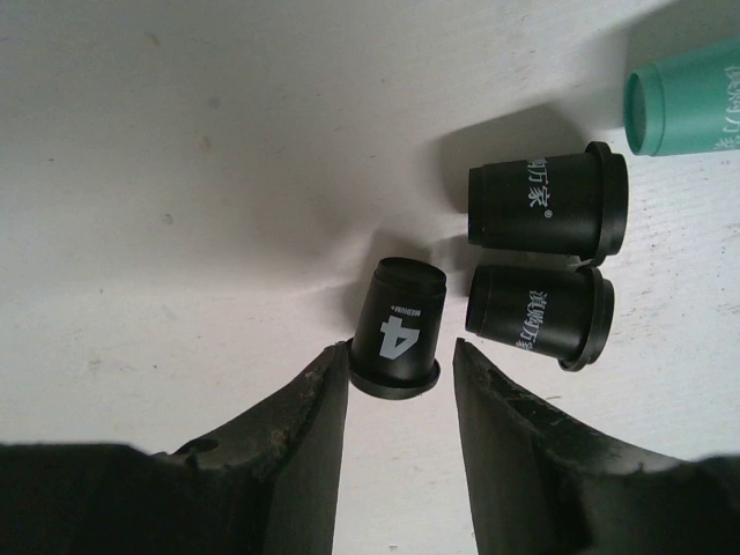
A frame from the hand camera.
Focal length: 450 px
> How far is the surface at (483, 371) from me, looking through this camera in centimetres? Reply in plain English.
Roughly 11.7 cm from the viewpoint.
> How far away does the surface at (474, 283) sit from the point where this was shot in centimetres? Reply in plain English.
It's roughly 15.6 cm from the lens.
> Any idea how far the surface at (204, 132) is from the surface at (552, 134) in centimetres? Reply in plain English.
Best guess: 11.2 cm.
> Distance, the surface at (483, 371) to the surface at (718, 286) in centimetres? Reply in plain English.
11.6 cm or so.
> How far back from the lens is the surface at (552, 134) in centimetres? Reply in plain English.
14.3 cm from the camera.
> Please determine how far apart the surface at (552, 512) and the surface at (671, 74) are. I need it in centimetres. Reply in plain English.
11.3 cm or so.
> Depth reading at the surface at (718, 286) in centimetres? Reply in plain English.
Depth: 16.8 cm.
